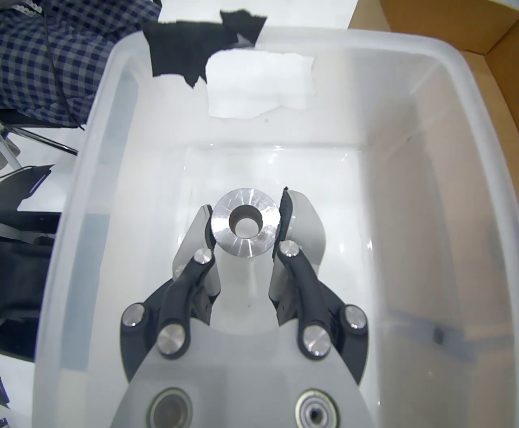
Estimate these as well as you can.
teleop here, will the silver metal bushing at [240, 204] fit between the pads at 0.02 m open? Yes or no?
no
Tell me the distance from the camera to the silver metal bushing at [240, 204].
0.109 m
